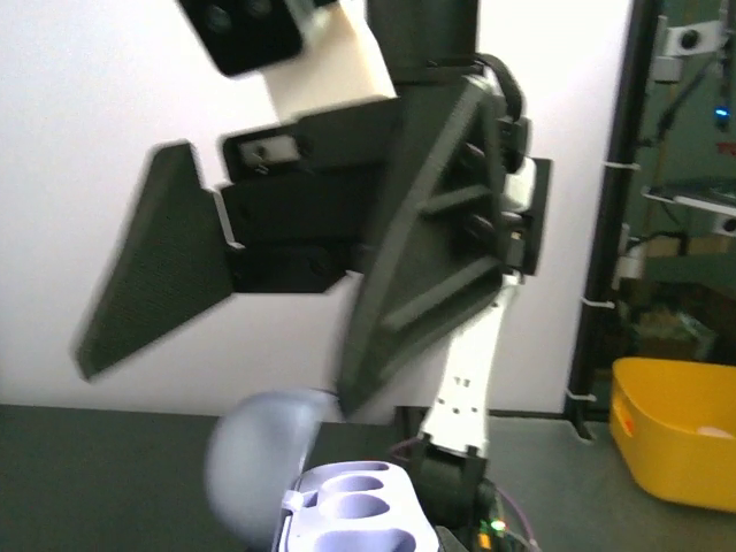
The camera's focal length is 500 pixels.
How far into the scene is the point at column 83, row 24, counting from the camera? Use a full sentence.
Along the camera's viewing axis, the point at column 83, row 24 is 693 mm out.

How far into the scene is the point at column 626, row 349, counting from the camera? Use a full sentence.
Along the camera's viewing axis, the point at column 626, row 349 is 2878 mm out.

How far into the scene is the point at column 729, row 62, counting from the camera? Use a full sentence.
Along the camera's viewing axis, the point at column 729, row 62 is 507 mm out.

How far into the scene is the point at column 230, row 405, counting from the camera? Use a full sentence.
Along the camera's viewing axis, the point at column 230, row 405 is 859 mm out.

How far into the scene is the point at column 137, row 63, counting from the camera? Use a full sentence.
Along the camera's viewing axis, the point at column 137, row 63 is 707 mm out.

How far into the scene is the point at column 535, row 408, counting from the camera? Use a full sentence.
Along the camera's viewing axis, the point at column 535, row 408 is 843 mm out.

